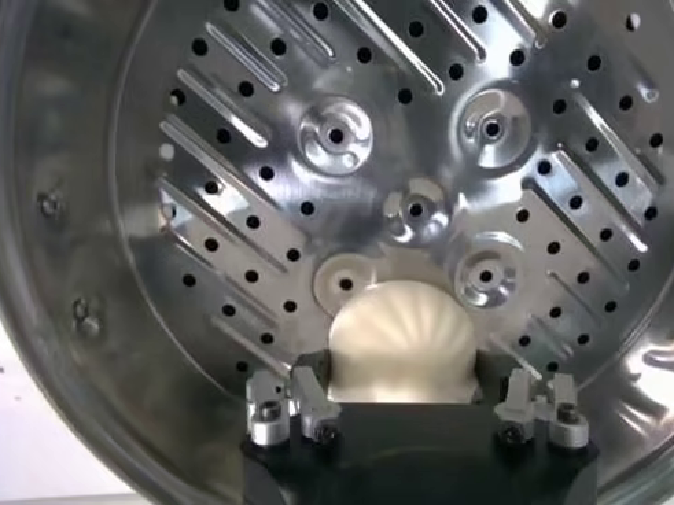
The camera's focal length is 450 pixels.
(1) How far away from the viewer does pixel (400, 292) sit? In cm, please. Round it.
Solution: Roughly 23 cm
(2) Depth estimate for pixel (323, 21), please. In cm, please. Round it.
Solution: Roughly 19 cm
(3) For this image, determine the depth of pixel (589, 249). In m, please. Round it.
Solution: Roughly 0.22 m
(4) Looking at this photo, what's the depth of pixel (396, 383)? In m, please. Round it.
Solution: Roughly 0.22 m
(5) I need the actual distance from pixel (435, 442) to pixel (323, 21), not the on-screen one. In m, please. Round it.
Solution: Roughly 0.17 m
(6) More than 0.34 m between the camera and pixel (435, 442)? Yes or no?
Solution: No
